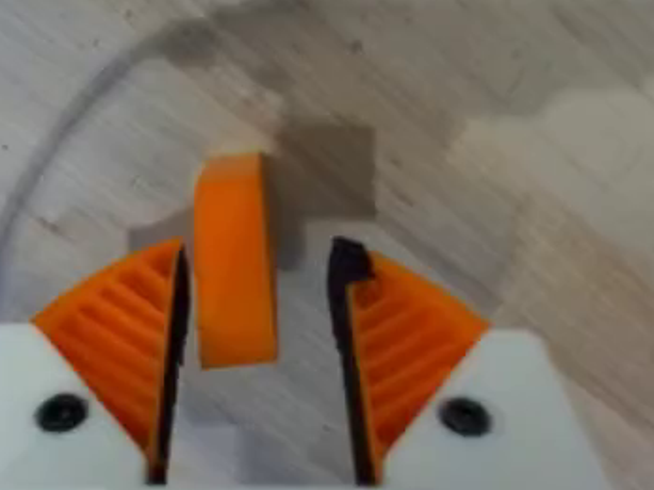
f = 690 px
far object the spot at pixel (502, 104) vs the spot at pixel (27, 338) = the spot at pixel (502, 104)
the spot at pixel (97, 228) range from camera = 24 centimeters
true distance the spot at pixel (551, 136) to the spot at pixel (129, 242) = 15 centimeters
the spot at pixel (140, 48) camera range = 23 centimeters
